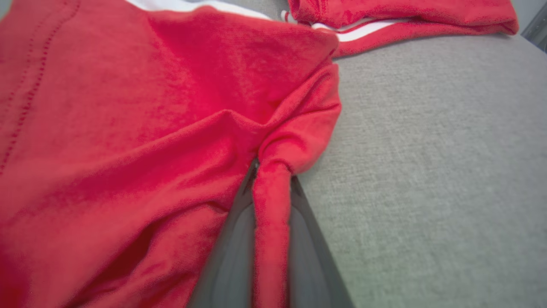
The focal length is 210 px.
the surface at (x=399, y=75) depth (from camera) - 5.5 in
distance the surface at (x=493, y=289) to the surface at (x=234, y=155) - 4.7 in
the surface at (x=456, y=111) camera depth - 4.7 in
estimated depth of the surface at (x=422, y=57) - 5.9 in
nearest pick (the surface at (x=493, y=289), the surface at (x=396, y=87)) - the surface at (x=493, y=289)
the surface at (x=234, y=155) observed depth - 4.2 in
